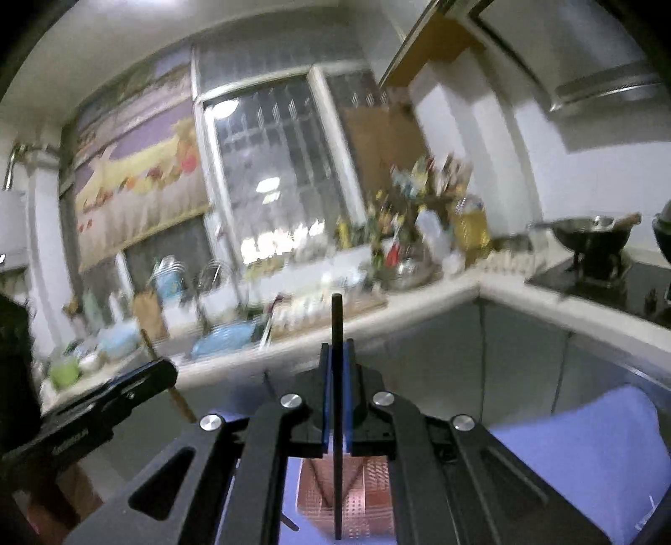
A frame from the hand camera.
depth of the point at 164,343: 105.2 centimeters.
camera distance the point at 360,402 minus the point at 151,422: -60.2 centimeters.
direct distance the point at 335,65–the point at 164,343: 184.3 centimeters.
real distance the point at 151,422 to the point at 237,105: 170.1 centimeters.
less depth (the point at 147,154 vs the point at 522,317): The point at 522,317.
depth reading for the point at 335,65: 114.0 centimeters.
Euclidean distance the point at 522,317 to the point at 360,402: 72.9 centimeters.
